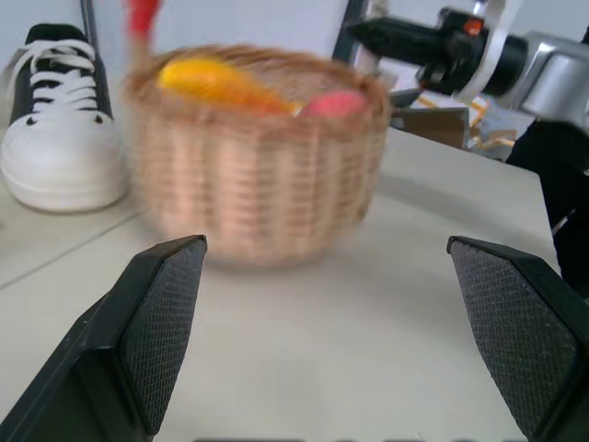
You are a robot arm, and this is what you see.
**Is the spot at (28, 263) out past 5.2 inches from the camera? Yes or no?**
Yes.

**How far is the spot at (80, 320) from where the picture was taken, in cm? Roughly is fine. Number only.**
6

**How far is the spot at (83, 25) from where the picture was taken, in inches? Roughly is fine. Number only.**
32

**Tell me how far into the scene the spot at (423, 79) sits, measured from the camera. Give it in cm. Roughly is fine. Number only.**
29

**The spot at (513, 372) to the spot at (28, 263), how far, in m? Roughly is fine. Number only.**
0.30

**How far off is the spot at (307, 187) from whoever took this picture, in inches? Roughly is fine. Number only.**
9

